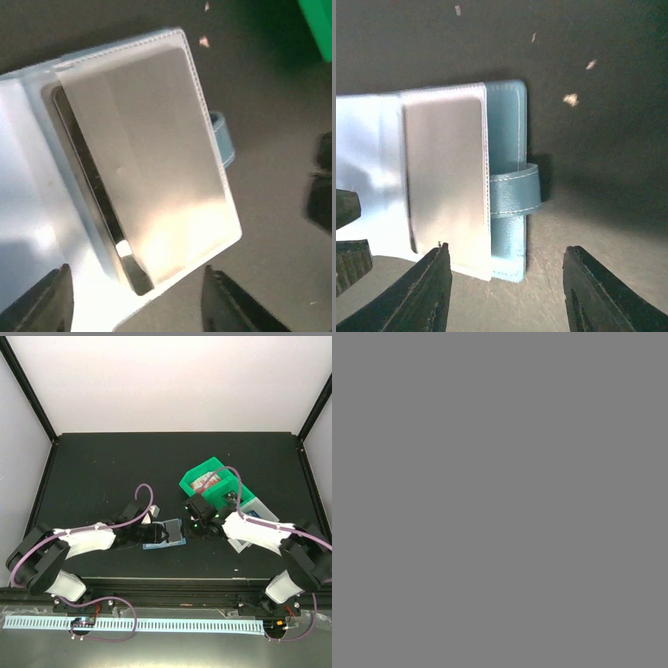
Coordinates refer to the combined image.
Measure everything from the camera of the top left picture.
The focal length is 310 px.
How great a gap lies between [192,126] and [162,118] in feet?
0.047

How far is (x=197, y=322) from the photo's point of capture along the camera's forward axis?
0.159 metres

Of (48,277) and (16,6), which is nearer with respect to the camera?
(48,277)

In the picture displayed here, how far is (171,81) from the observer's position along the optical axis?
0.403 feet

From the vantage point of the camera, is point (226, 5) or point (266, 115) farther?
point (266, 115)

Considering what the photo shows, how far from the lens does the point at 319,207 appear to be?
0.109m

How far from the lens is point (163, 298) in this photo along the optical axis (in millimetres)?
144

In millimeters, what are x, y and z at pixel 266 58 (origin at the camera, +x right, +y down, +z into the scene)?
(60, -64, 195)

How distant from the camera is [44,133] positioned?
0.098m

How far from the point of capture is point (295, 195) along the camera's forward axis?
8.54 inches

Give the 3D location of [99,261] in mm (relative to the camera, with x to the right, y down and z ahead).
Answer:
(-24, 35, 111)

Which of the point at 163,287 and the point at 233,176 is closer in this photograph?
the point at 163,287

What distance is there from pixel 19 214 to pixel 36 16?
0.070m

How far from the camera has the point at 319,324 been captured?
0.242 m

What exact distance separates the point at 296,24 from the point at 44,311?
0.224 meters

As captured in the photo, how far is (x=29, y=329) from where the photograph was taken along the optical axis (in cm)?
5.7

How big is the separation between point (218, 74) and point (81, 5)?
78 millimetres
